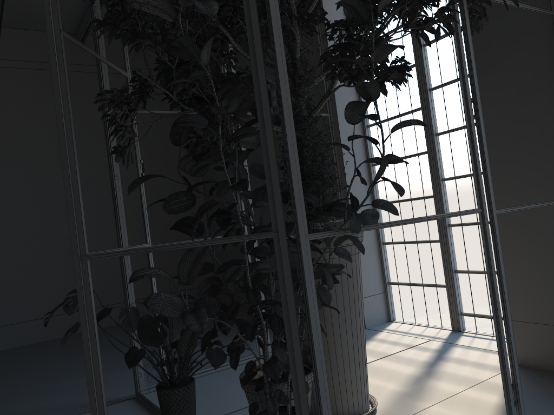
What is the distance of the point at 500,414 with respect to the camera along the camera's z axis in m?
2.63

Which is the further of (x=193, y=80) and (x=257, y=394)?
(x=257, y=394)

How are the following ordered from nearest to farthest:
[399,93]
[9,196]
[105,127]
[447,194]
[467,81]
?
[467,81] < [105,127] < [447,194] < [399,93] < [9,196]

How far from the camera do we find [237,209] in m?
1.97

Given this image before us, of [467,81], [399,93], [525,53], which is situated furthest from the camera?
[399,93]

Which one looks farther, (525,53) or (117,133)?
(525,53)

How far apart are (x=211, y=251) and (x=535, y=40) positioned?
96.2 inches

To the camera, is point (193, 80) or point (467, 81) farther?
point (467, 81)

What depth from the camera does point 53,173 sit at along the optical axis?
22.1ft

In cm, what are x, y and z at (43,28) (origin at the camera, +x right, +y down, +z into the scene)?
(-329, -252, 675)

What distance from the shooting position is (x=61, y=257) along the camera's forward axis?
6.69 metres

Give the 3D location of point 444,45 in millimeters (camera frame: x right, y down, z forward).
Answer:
(1489, -1436, 4253)

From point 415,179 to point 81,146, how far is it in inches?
189

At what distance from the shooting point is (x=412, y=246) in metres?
4.78

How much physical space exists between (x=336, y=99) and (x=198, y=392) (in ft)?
10.2

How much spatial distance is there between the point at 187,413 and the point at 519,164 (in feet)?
8.54

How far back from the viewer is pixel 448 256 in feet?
14.4

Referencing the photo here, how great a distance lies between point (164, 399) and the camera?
2.61 meters

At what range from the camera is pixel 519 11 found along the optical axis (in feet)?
10.2

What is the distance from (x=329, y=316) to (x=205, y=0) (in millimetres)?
1855

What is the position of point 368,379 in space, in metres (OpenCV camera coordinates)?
(0.66, 1.23, 3.44)

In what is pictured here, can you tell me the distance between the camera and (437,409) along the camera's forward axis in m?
2.79

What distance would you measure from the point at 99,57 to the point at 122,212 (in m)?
1.44
